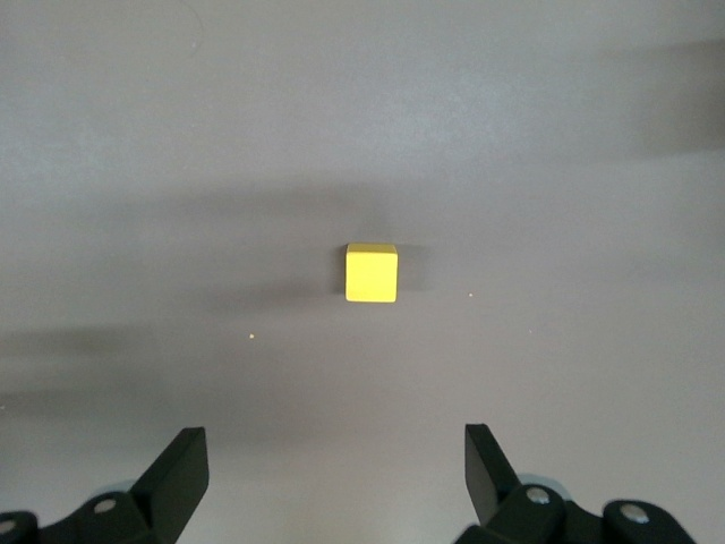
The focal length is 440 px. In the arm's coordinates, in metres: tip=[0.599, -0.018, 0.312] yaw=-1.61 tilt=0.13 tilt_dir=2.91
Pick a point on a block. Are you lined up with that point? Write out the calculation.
Block: pixel (373, 273)
Spot straight below the gripper: (357, 269)
Offset right in the picture ≈ 0.015 m
Offset up in the picture ≈ -0.004 m
Picture right, in the arm's axes = (cos(yaw), sin(yaw)) = (cos(-1.61), sin(-1.61)) = (-0.039, -0.999)
Picture up, in the arm's axes = (-sin(yaw), cos(yaw)) = (0.999, -0.039)
Move = offset right × picture right + offset up × picture up = 0.015 × (-0.039, -0.999) + (-0.004) × (0.999, -0.039) = (-0.005, -0.015) m
Goal = tip + move = (0.599, -0.018) + (-0.005, -0.015) = (0.594, -0.033) m
Length of the move = √((-0.005)² + (-0.015)²) = 0.016 m
Lined up (within 0.02 m)? 0.016 < 0.02, so yes
